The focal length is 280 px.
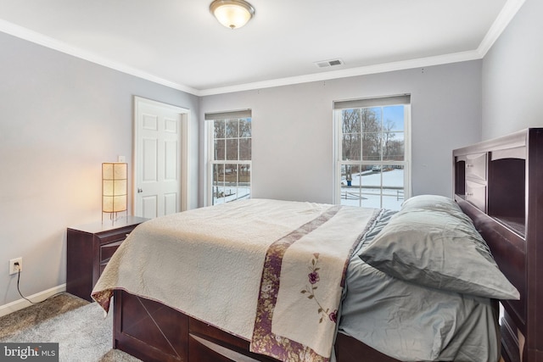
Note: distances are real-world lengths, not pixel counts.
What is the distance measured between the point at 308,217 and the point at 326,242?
0.77 m

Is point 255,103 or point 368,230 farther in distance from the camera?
point 255,103

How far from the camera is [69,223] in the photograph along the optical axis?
9.34 ft

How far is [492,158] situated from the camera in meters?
1.34

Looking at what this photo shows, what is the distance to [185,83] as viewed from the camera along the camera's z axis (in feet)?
13.2

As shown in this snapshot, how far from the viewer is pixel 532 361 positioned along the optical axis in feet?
2.86

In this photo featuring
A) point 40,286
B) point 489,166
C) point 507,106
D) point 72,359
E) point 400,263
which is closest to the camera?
point 400,263

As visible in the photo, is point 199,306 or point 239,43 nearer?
point 199,306

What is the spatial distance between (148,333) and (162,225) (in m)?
0.68

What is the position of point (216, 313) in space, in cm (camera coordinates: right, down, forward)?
(-29, 69, 145)

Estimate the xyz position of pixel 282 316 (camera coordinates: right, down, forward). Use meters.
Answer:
(0.05, 0.64, 1.29)

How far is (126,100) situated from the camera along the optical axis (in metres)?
3.37

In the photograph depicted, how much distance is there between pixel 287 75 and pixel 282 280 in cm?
295

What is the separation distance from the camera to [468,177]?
185cm

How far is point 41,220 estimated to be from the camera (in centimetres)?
262

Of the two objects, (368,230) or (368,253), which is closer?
(368,253)

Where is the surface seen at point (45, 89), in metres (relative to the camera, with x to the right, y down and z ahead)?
(-2.14, -0.87, 2.61)

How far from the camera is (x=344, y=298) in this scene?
1245 millimetres

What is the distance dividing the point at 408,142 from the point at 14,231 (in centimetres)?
404

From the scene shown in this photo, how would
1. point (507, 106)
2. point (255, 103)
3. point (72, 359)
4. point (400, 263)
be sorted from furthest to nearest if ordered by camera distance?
1. point (255, 103)
2. point (507, 106)
3. point (72, 359)
4. point (400, 263)

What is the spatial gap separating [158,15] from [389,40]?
6.73ft

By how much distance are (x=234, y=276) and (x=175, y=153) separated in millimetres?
3139

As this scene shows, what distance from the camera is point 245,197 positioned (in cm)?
427
